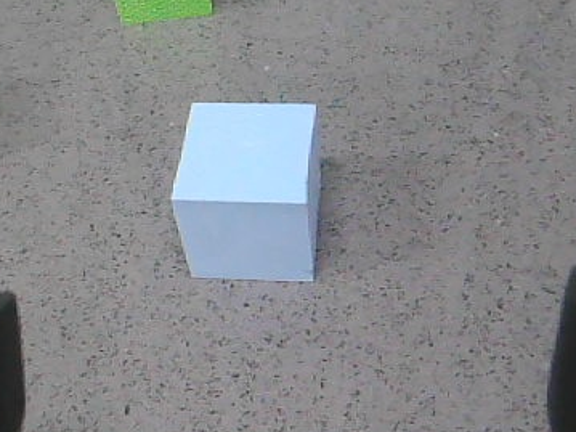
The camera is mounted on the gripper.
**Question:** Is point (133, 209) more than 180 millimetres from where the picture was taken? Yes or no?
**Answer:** yes

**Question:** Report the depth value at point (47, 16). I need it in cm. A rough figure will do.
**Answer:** 53 centimetres

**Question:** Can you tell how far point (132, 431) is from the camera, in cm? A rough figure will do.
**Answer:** 34 centimetres

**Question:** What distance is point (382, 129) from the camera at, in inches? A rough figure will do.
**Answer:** 17 inches

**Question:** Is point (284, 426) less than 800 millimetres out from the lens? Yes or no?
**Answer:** yes

